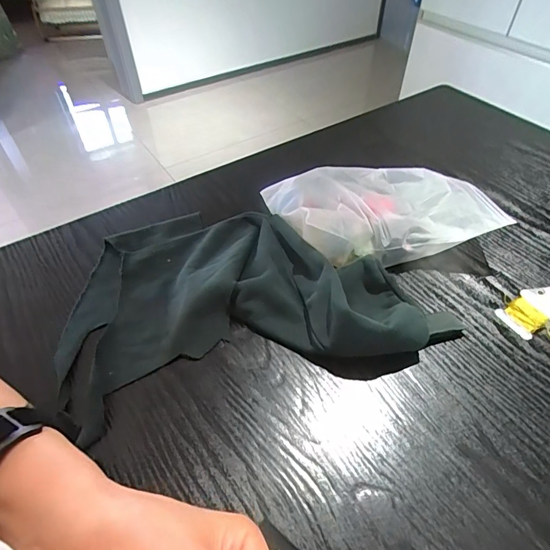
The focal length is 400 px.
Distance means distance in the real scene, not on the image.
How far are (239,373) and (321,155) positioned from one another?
36.6cm

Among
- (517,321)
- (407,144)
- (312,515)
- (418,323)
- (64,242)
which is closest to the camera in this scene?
(312,515)

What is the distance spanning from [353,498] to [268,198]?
329 mm

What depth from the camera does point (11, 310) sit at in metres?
0.392

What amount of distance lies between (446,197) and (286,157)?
0.238m

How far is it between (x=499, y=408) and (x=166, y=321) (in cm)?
29.4

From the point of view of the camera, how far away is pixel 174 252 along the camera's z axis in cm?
42.8

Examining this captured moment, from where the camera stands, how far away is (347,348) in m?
0.334

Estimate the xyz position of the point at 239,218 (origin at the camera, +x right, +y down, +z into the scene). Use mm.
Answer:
(-40, -64, 449)

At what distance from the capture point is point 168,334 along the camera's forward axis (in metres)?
0.362

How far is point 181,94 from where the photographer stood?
2293 mm

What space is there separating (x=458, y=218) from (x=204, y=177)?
12.68 inches

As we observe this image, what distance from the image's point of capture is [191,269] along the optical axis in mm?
404

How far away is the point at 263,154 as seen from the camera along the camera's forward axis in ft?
1.894

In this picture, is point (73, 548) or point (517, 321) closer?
point (73, 548)

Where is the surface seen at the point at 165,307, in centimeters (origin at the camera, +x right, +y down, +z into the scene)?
(-10.5, 3.1, 37.9)

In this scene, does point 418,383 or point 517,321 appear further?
point 517,321

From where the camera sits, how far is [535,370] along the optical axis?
0.339 m

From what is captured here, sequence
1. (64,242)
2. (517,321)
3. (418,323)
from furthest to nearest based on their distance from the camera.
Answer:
(64,242) → (517,321) → (418,323)

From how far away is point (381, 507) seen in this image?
0.275 meters

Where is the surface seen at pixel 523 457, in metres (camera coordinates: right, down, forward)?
(0.184, 0.135, 0.293)

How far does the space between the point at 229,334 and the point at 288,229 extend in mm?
132

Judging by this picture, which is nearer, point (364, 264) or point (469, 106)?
point (364, 264)
